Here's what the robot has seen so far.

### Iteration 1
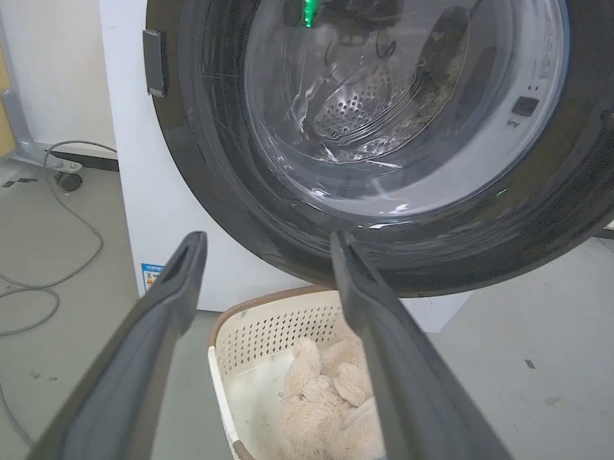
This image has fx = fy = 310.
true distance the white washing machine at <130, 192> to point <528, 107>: 0.543 m

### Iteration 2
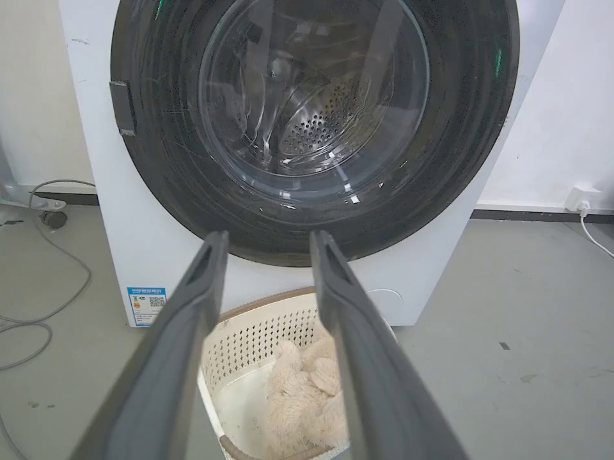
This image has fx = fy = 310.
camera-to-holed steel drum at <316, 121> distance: 0.479 m
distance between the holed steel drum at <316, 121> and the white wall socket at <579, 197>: 1.287 m

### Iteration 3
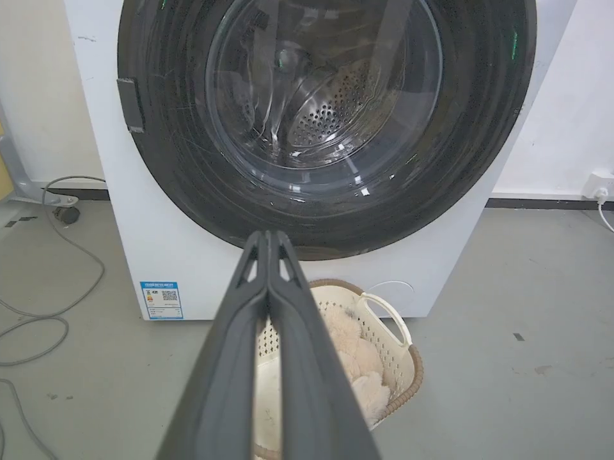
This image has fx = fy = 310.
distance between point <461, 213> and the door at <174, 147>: 0.477 m
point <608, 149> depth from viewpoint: 1.164 m
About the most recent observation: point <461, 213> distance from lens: 0.563 m
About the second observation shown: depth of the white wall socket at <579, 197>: 1.253 m
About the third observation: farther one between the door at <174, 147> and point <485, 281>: Point <485, 281>
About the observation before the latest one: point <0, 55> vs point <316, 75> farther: Point <0, 55>
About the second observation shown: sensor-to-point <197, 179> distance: 0.431 m
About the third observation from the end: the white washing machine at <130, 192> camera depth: 0.426 m
